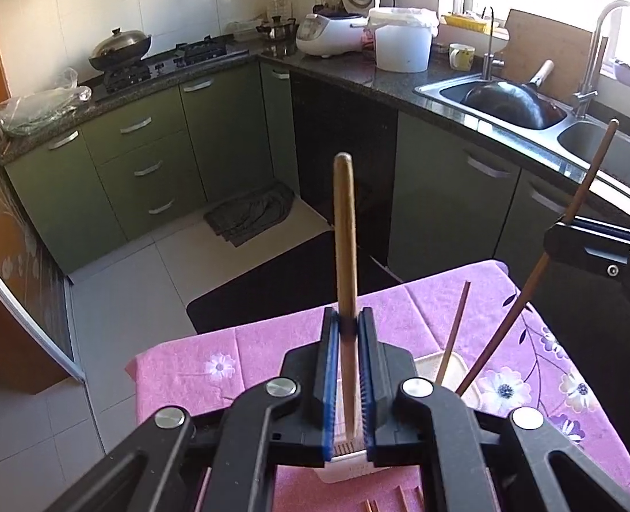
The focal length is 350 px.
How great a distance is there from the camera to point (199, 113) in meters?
1.47

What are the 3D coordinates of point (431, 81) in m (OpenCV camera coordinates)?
(0.366, -0.556, 0.986)

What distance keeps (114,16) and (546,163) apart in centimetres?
201.9

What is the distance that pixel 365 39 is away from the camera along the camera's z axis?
120.8cm

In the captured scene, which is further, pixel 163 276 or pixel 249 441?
pixel 163 276

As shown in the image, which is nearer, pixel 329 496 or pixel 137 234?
pixel 329 496

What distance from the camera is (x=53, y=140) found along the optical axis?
1121mm

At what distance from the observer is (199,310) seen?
1.42m

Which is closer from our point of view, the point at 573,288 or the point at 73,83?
the point at 573,288

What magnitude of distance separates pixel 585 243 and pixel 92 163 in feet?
5.41

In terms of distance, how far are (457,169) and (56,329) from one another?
156.5 centimetres

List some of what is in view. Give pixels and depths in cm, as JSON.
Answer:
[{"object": "rag", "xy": [248, 211], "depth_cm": 184.0}, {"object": "rice cooker", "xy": [329, 33], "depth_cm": 115.7}, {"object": "tap", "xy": [588, 82], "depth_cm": 71.0}, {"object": "dark pan", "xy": [514, 102], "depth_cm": 79.1}, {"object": "pink flowered cloth", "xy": [247, 361], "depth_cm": 45.6}, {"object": "white bucket", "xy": [400, 39], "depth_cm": 98.3}]

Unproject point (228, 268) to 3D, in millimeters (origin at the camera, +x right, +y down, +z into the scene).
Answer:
(-398, 59, 1590)

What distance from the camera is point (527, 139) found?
68.1 cm

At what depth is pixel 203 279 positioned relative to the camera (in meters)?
1.55

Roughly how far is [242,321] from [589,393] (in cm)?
120.9

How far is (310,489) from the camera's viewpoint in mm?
331

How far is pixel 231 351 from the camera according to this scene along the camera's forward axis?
0.47 m
